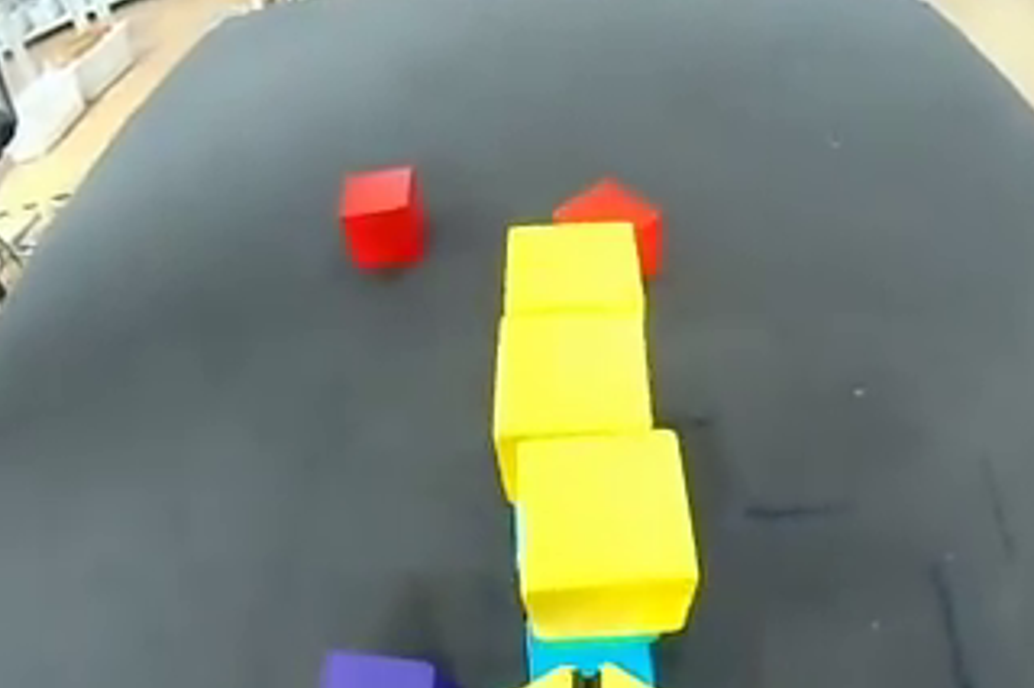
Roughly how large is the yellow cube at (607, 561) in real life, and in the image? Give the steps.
Physical span ≈ 3.7 cm
Opposite edges: (600, 437), (612, 634)
Apparent span = √((612 - 600)² + (634 - 437)²) = 197 px
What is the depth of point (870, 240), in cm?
29.3
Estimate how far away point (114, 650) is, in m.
0.18
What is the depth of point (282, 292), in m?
0.27
